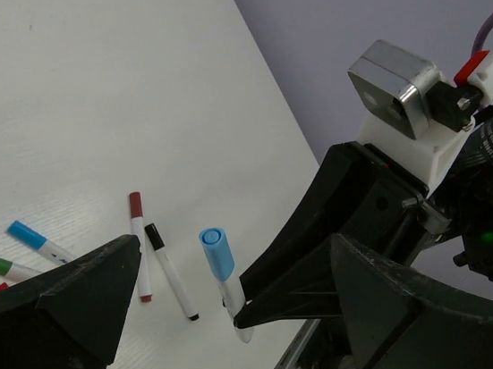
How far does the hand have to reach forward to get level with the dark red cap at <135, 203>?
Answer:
6.5 in.
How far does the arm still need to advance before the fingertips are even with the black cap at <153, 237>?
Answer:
5.4 in.
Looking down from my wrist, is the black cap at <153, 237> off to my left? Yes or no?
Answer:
Yes.
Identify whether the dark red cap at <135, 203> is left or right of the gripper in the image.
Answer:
Left.
